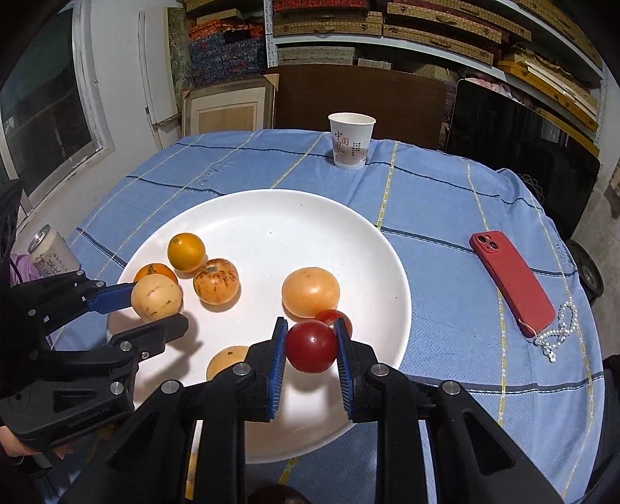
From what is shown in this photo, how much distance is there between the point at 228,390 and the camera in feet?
0.22

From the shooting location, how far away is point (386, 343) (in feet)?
0.49

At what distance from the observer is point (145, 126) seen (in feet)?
3.18

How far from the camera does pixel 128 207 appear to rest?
0.32 m

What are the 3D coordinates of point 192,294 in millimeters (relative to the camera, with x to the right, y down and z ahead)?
(-111, 27, 201)

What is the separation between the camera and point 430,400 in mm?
63

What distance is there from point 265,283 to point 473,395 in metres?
0.21

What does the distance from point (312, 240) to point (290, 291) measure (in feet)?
0.26

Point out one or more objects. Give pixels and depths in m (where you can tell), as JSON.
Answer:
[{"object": "smaller tomato", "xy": [333, 316]}, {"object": "peach-coloured fruit", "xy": [310, 291], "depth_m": 0.171}, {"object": "blue cloth", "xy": [446, 217], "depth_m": 0.282}, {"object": "red tomato", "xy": [310, 345], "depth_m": 0.100}]

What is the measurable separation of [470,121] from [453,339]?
1.06 m

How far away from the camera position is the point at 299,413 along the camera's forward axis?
13.3 centimetres

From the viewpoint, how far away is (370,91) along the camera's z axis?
34.30 inches

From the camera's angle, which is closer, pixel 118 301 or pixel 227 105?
pixel 118 301

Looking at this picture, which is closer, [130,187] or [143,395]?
[143,395]

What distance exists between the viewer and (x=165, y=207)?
31.0cm

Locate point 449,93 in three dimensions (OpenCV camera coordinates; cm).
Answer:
(62.8, -78.1, 74.1)

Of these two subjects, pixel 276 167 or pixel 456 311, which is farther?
pixel 276 167

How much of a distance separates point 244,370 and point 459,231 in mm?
297
